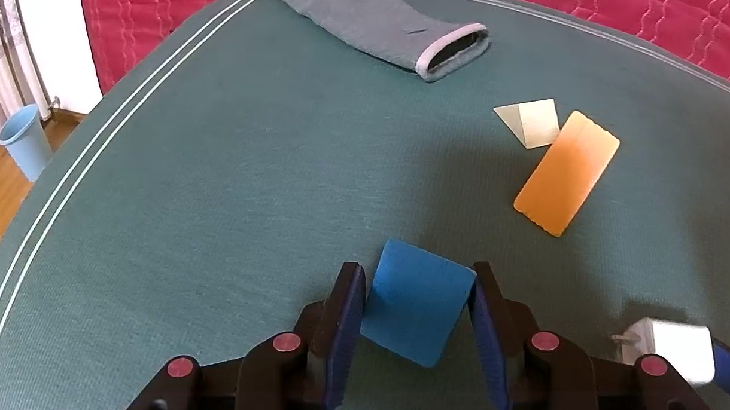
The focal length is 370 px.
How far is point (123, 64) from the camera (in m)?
0.484
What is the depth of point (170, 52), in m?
0.237
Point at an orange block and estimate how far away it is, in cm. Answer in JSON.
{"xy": [574, 161], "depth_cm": 17.0}
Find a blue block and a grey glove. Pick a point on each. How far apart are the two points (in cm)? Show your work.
Blue block: at (418, 291), depth ≈ 11.0 cm
Grey glove: at (349, 2), depth ≈ 27.4 cm
Offset across the image ≈ 18.5 cm
Depth offset = 27.4 − 11.0 = 16.4 cm
Total distance = √(offset across the image² + depth offset²) = √(18.5² + 16.4²) = 24.7 cm
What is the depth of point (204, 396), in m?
0.062
